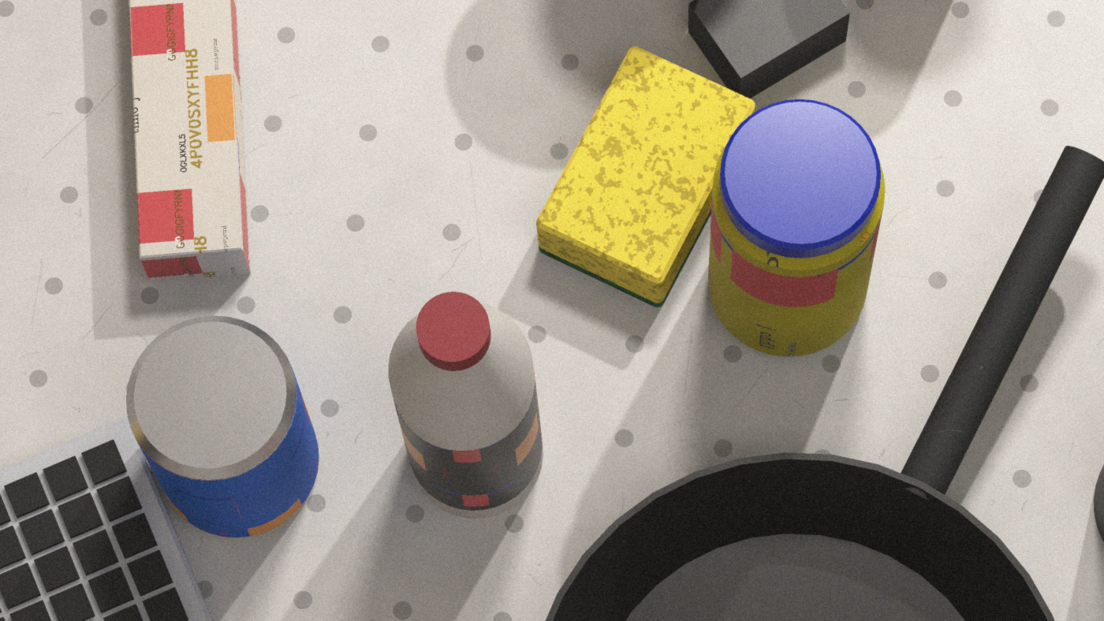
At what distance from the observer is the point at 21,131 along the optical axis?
5.308ft

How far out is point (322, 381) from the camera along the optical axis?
1.575 m

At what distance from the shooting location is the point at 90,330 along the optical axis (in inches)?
62.44

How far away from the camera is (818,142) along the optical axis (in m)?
1.443

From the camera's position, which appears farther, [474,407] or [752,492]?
[752,492]

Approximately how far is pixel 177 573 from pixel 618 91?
0.988 ft

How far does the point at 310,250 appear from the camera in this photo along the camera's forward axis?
5.233ft

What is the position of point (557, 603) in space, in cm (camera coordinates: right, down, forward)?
(0.2, 12.9, 149.3)

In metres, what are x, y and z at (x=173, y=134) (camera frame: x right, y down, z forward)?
(-0.176, -0.082, 1.576)

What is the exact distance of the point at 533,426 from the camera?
148.1cm

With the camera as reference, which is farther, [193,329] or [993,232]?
[993,232]

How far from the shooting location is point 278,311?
1586 mm

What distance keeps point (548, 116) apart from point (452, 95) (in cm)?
4.7

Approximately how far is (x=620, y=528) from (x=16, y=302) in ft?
1.023

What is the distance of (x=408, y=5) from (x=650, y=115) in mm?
143

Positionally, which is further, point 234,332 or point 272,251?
point 272,251

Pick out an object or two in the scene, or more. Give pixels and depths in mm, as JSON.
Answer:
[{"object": "can", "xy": [223, 425], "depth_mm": 1455}, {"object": "block", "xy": [765, 38], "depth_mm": 1584}]

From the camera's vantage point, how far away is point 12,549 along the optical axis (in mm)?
1537
